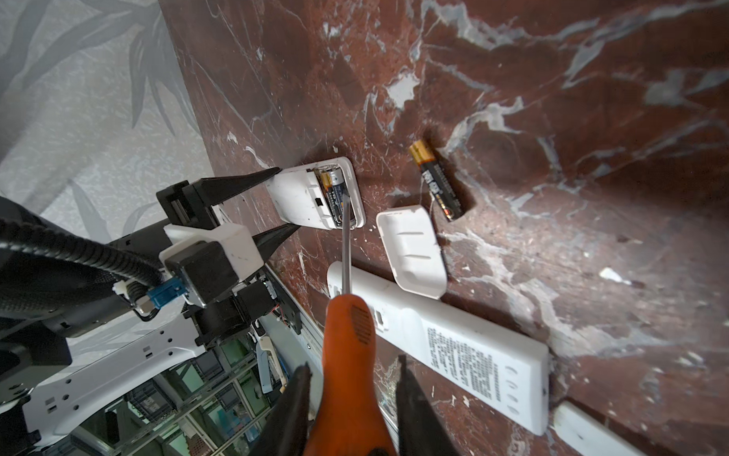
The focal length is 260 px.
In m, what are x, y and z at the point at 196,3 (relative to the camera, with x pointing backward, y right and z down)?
(-0.312, -0.205, -0.256)

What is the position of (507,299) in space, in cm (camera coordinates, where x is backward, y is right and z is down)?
(-14.4, 7.4, 3.5)

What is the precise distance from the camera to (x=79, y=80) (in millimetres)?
446

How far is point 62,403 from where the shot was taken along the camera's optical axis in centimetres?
32.2

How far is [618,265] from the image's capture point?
10.3 cm

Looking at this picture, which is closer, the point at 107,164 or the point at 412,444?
the point at 412,444

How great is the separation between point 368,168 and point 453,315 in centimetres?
10.5

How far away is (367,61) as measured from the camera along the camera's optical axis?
0.503ft

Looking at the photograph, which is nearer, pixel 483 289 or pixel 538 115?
pixel 538 115

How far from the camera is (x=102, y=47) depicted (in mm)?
449

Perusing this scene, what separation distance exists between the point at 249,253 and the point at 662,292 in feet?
0.640

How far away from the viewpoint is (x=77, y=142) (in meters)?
0.475

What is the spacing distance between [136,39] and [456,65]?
64.3cm

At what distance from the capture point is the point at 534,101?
0.103 metres

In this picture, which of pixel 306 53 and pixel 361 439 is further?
pixel 306 53

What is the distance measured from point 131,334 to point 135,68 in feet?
1.983

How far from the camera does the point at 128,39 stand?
0.466 m

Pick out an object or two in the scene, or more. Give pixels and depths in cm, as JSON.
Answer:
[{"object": "blue battery", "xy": [335, 193], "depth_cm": 20.7}, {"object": "orange-handled screwdriver", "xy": [348, 328], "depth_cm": 9.7}]
